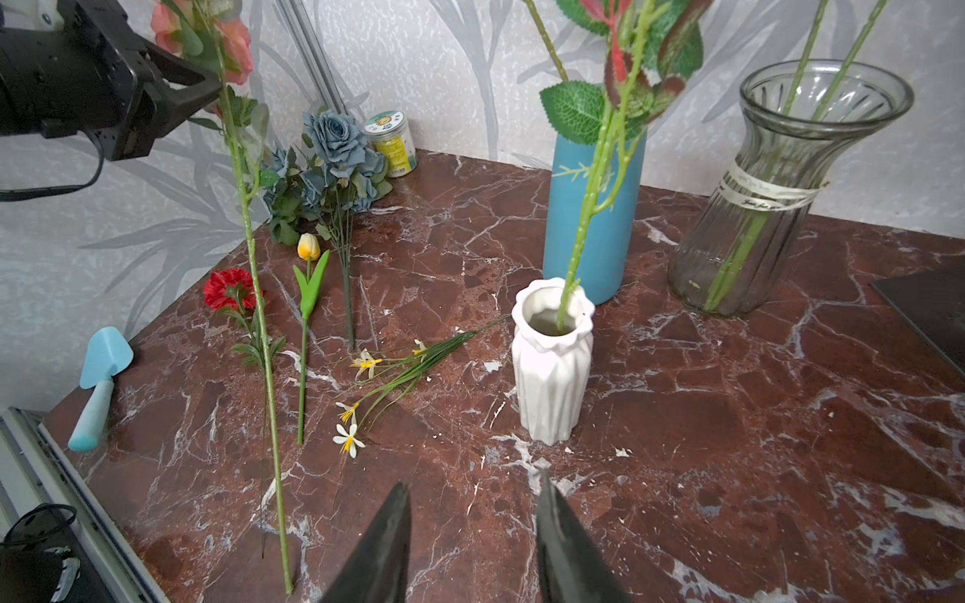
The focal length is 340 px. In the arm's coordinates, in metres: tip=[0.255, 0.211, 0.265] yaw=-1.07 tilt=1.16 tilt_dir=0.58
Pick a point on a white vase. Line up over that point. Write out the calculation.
White vase: pixel (551, 361)
Going straight down, the gripper lands at: (526, 569)
Offset right in the image: about 0.033 m
Offset up in the image: about 0.095 m
Image right, in the arm's axes = (cos(yaw), sin(yaw)) = (cos(-1.07), sin(-1.07)) = (0.480, -0.877)
Image up, in the arm's axes = (-sin(yaw), cos(yaw)) = (0.877, 0.480)
Move = offset right * image right + offset up * image up = 0.033 * (0.480, -0.877) + 0.095 * (0.877, 0.480) = (0.099, 0.017) m
Goal = tip + move = (0.255, 0.211) + (0.099, 0.017) = (0.354, 0.228) m
Distance to move = sqrt(0.099^2 + 0.017^2) = 0.100 m
Lined up to begin with (within 0.02 m)? 0.100 >= 0.02, so no
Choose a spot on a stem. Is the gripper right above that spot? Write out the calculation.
Stem: pixel (809, 44)
Going straight down, the gripper lands at: (526, 569)
Offset right in the image: about 0.261 m
Offset up in the image: about 0.295 m
Image right, in the arm's axes = (cos(yaw), sin(yaw)) = (cos(-1.07), sin(-1.07)) = (0.480, -0.877)
Image up, in the arm's axes = (-sin(yaw), cos(yaw)) = (0.877, 0.480)
Move = offset right * image right + offset up * image up = 0.261 * (0.480, -0.877) + 0.295 * (0.877, 0.480) = (0.384, -0.087) m
Goal = tip + move = (0.255, 0.211) + (0.384, -0.087) = (0.639, 0.124) m
Distance to move = sqrt(0.384^2 + (-0.087)^2) = 0.394 m
Lined up (within 0.02 m)? 0.394 >= 0.02, so no
